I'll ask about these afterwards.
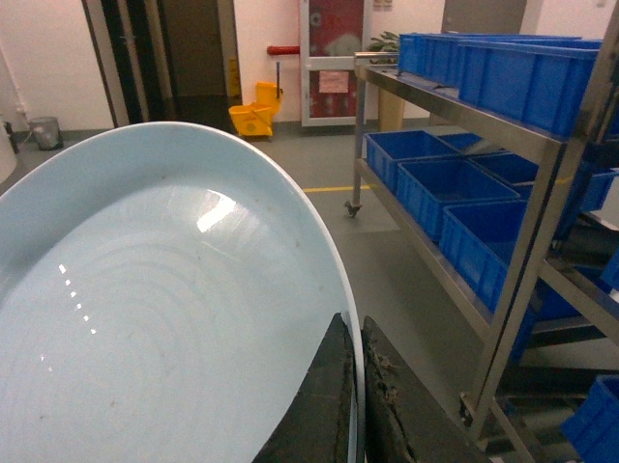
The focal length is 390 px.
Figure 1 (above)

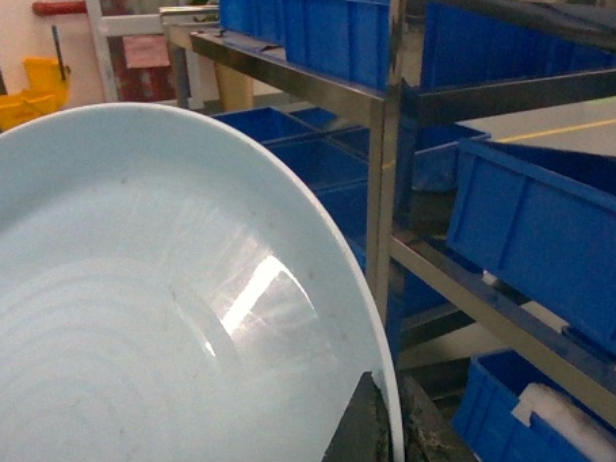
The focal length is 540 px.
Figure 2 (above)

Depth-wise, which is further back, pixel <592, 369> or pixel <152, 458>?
pixel <592, 369>
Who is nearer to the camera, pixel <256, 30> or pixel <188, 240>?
pixel <188, 240>
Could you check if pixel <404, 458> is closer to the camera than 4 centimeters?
no
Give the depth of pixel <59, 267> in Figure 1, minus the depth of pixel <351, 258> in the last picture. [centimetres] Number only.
5.2
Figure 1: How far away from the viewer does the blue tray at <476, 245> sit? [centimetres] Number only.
113.3
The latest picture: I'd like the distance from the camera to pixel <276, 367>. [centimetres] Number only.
11.5
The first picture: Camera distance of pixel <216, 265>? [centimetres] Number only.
13.1
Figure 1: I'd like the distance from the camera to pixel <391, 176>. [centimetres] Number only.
180.7
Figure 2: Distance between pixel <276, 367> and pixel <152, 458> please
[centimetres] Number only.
3.3
